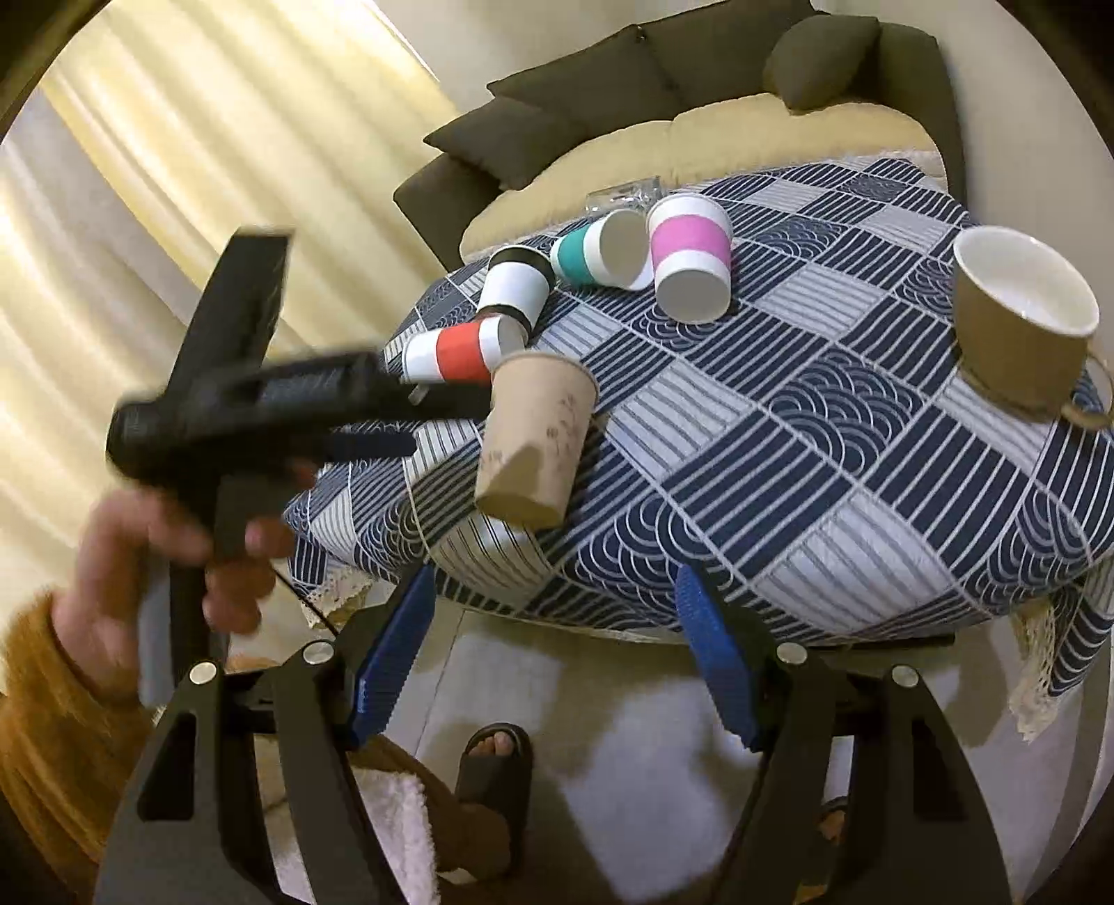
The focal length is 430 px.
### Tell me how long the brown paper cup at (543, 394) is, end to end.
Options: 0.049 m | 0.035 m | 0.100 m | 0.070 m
0.100 m

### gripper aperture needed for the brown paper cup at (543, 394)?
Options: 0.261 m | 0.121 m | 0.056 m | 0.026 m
0.056 m

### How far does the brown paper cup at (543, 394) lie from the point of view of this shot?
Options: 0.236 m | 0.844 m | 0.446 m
0.236 m

